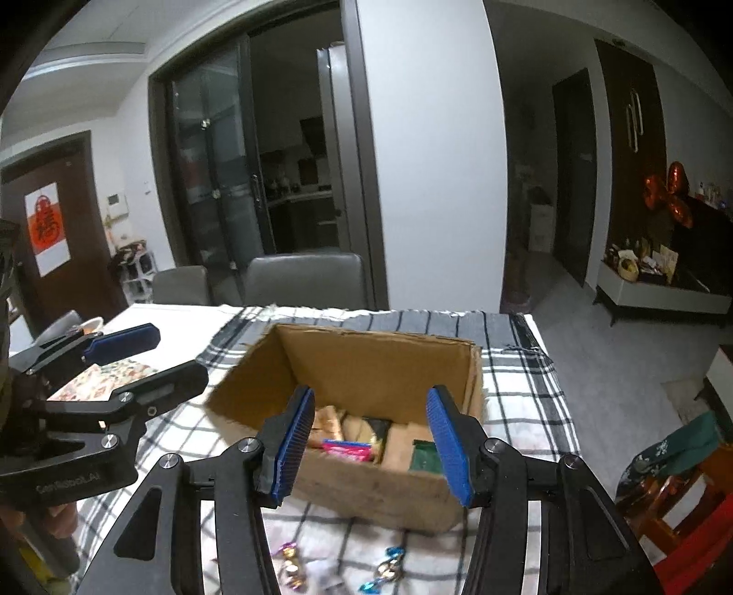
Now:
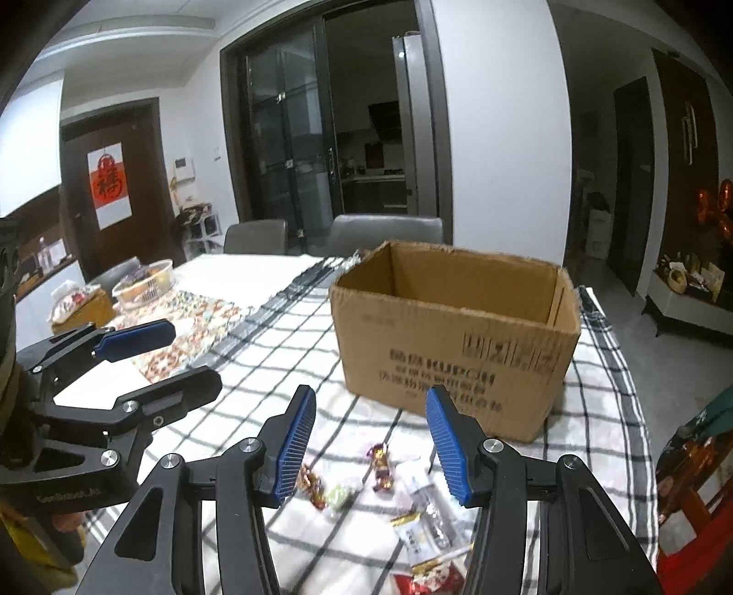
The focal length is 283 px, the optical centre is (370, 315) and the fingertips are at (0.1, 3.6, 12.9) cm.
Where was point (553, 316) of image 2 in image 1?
[467, 397]
